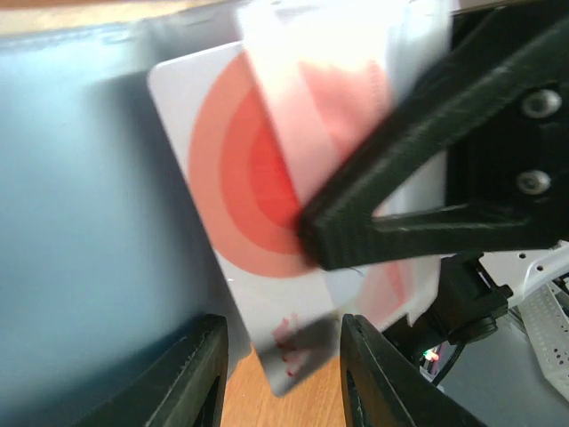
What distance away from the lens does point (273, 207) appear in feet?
0.24

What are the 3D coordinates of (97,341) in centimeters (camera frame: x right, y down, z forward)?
(-3.8, 2.7, 7.1)

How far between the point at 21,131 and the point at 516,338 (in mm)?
852

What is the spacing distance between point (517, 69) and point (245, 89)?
0.06 metres

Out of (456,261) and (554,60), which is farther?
(456,261)

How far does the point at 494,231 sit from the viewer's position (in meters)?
0.09

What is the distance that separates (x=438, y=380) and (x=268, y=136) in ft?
1.52

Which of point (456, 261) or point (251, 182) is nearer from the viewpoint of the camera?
point (251, 182)

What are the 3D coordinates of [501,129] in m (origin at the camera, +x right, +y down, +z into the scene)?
(0.057, -0.021, 0.090)

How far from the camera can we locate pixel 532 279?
0.34m

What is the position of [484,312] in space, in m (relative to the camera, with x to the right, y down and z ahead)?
(0.207, 0.104, 0.352)

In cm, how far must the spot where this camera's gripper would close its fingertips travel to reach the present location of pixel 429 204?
5.5

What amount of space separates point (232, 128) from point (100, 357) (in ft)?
0.18

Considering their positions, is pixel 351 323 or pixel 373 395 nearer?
pixel 373 395

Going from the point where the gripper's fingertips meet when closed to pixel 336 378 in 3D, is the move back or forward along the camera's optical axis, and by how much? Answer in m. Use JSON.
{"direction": "forward", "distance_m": 0.262}

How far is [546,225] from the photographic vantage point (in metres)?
0.09

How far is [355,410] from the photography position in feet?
0.26

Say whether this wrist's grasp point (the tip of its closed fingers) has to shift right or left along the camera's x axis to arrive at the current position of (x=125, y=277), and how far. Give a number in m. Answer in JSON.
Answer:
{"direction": "left", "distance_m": 0.033}

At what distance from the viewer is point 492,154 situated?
9.5 cm

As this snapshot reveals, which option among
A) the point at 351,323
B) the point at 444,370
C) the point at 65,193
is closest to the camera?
the point at 65,193

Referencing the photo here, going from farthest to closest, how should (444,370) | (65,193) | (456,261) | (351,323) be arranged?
(444,370)
(456,261)
(351,323)
(65,193)

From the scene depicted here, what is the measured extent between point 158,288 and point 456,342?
39.6 cm

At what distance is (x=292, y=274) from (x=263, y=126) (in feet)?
0.11

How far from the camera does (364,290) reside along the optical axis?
0.09 m

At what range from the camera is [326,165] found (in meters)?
0.08

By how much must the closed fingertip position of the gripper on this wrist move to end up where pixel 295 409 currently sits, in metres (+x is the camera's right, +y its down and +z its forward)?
(0.012, 0.142, 0.211)

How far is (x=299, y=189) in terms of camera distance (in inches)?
2.90
